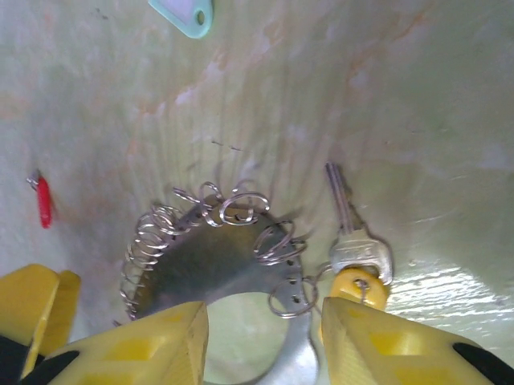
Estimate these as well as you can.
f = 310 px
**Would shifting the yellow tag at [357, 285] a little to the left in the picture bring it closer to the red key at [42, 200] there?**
yes

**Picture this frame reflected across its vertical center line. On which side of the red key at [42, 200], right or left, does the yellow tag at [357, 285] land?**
left

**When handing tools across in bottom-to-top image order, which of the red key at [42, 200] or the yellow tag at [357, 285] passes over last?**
the red key

